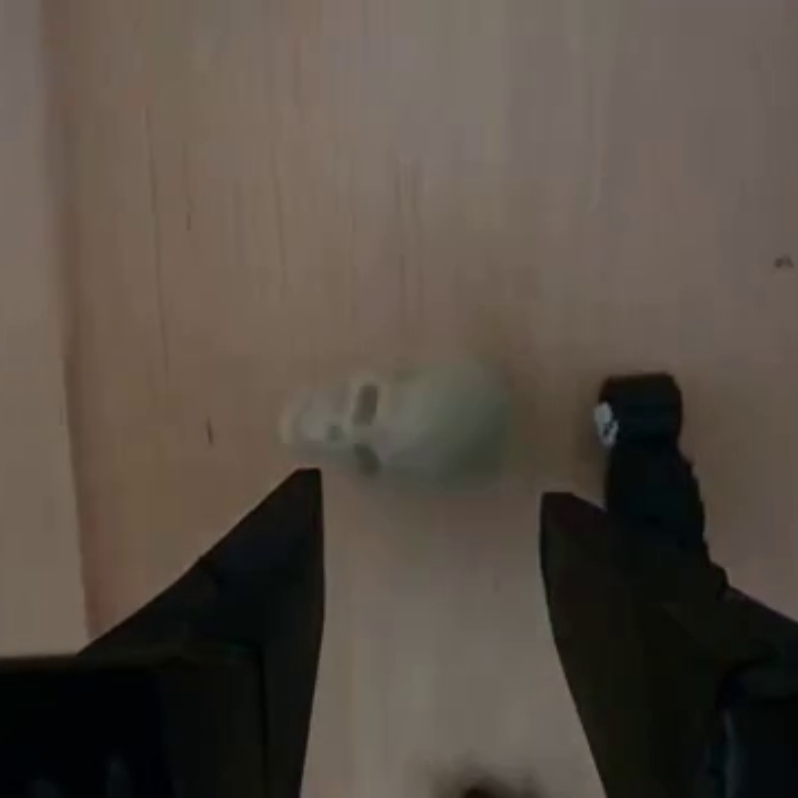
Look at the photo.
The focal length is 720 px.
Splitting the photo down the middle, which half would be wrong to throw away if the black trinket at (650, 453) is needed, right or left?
right
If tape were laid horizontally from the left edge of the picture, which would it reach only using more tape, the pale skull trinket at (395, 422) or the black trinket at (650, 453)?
the black trinket
